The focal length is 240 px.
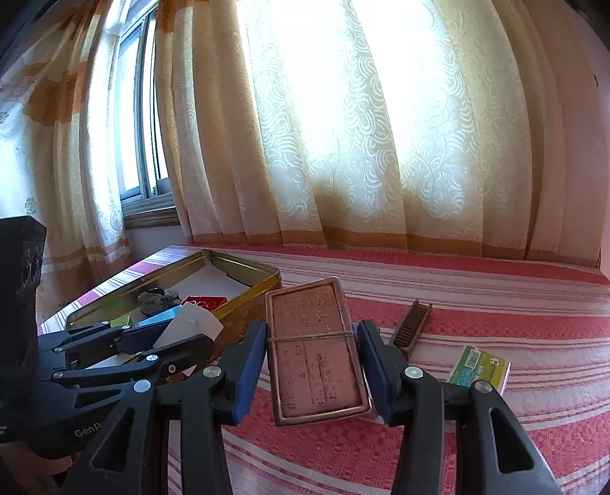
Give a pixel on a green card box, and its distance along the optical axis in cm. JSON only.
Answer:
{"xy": [481, 368], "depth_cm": 14.1}

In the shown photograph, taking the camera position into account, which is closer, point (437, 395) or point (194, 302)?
point (437, 395)

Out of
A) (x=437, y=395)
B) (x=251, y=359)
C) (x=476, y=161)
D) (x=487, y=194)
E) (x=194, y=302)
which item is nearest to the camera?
(x=437, y=395)

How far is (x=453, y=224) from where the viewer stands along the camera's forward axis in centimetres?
37.6

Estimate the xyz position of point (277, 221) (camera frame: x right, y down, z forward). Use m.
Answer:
(-0.058, -0.056, 0.515)

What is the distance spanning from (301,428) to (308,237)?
386 millimetres

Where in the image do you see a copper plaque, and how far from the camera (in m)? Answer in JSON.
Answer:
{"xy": [316, 350], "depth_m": 0.104}

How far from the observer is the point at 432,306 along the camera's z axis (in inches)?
10.06

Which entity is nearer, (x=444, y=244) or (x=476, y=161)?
(x=476, y=161)

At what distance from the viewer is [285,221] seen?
50.1 cm

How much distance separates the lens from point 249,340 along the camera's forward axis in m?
0.10

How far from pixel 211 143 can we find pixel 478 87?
1.820 feet

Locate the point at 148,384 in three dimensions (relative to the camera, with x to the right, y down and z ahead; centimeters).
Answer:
(-5.6, 4.7, 6.3)

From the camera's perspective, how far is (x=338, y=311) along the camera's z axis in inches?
4.59

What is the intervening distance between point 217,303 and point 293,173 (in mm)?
275

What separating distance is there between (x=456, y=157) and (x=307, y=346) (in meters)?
0.39

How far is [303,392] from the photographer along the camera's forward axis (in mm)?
91

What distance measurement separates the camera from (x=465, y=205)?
0.35 meters

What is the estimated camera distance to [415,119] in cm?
34.3
